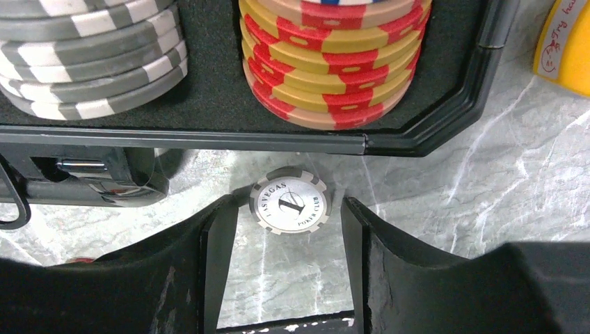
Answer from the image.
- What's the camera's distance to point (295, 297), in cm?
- 19.5 cm
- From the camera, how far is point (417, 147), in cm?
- 7.4 cm
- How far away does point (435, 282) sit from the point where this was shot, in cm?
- 4.6 cm
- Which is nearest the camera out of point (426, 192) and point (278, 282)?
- Point (426, 192)
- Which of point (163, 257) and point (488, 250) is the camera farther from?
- Point (488, 250)
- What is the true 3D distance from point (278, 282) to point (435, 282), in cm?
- 15.4 cm
